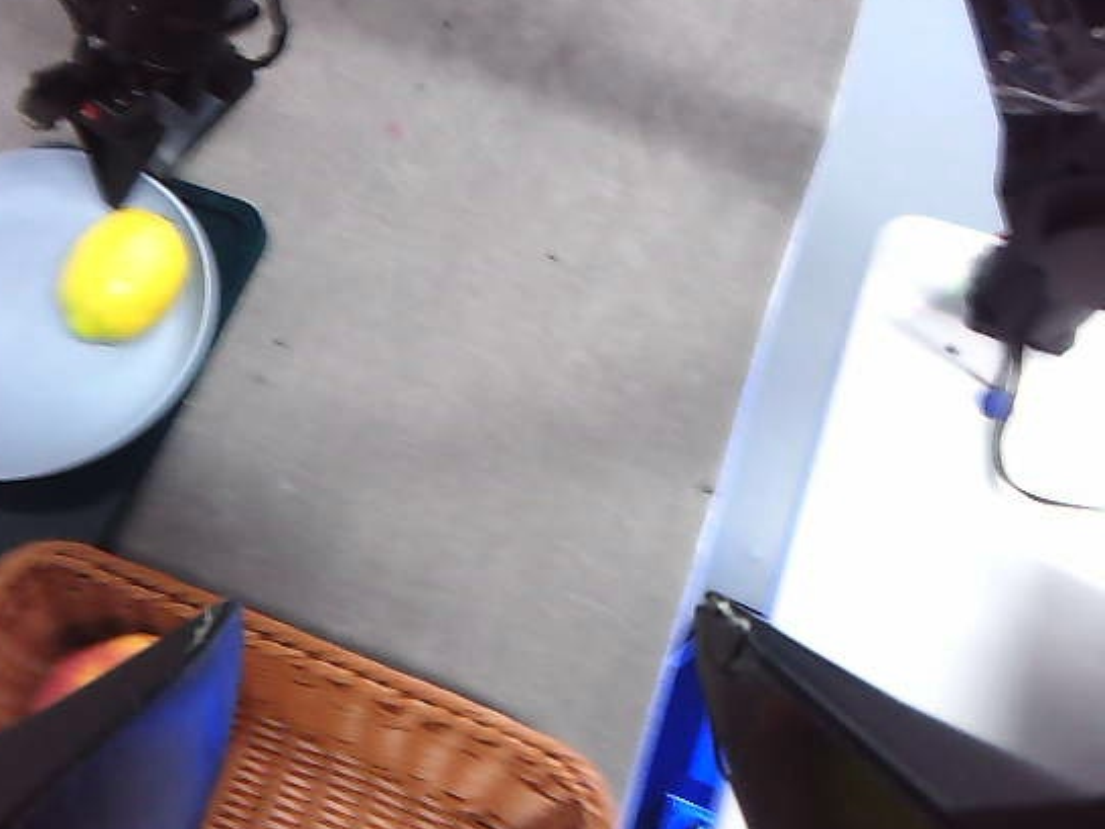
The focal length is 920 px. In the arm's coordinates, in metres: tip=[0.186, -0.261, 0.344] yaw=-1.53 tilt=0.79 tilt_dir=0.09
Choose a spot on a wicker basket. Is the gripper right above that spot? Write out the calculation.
Wicker basket: pixel (357, 785)
Spot straight below the gripper: (513, 803)
Error right in the picture ≈ -0.009 m
Error up in the picture ≈ -0.018 m
Picture right, in the arm's axes = (cos(yaw), sin(yaw)) = (cos(-1.53), sin(-1.53)) = (0.041, -0.999)
Picture up, in the arm's axes = (-sin(yaw), cos(yaw)) = (0.999, 0.041)
Move = error right · picture right + error up · picture up = -0.009 · (0.041, -0.999) + (-0.018) · (0.999, 0.041) = (-0.018, 0.008) m
Goal = tip + move = (0.186, -0.261) + (-0.018, 0.008) = (0.168, -0.253) m
Distance to move = √((-0.018)² + 0.008²) = 0.01970 m
Lined up (within 0.02 m)? 0.01970 < 0.02, so yes
